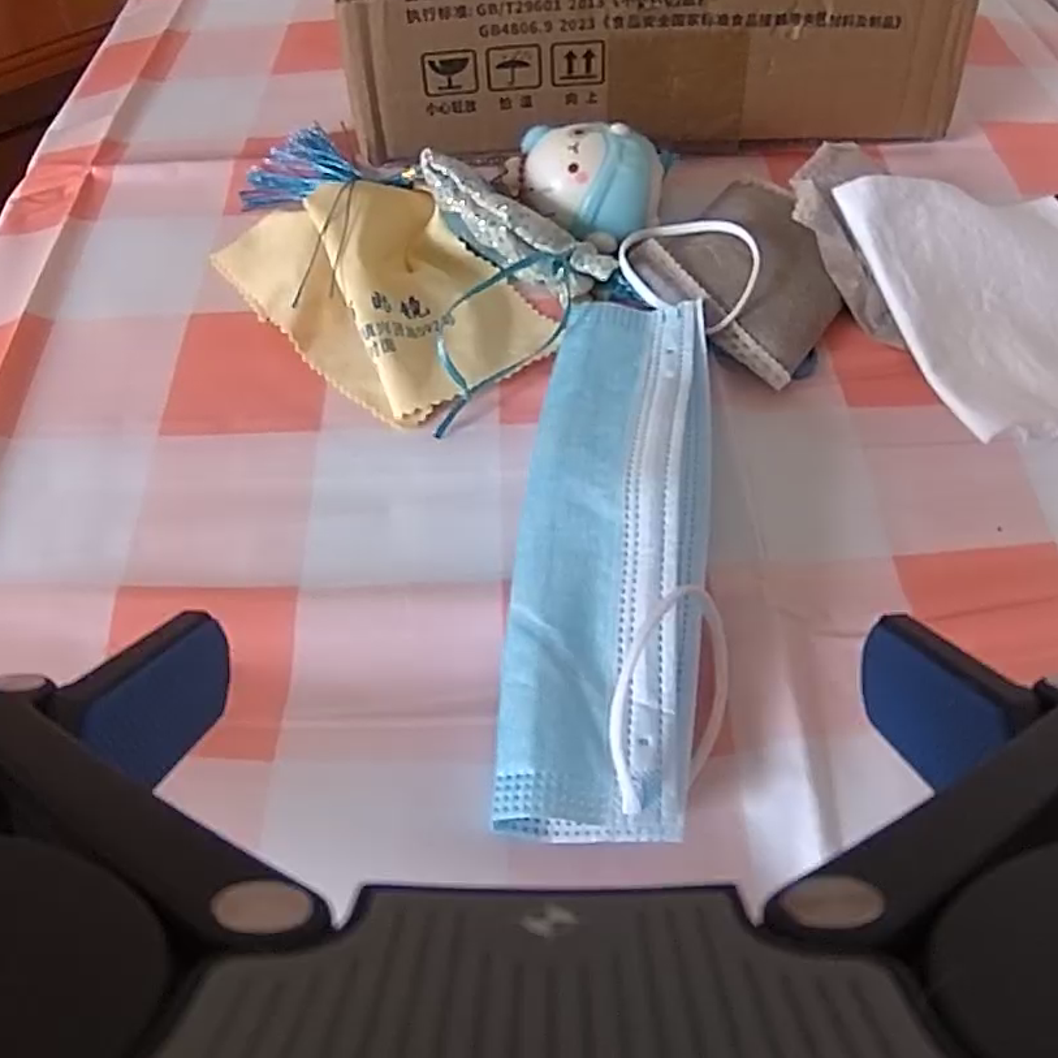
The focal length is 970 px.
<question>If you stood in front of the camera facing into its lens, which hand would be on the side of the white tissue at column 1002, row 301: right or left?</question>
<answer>Left.</answer>
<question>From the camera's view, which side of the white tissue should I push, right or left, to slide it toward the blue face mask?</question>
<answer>Right.</answer>
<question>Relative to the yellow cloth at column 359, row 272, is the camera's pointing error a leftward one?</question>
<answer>No.</answer>
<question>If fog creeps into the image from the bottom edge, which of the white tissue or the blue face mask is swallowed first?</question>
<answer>The blue face mask.</answer>
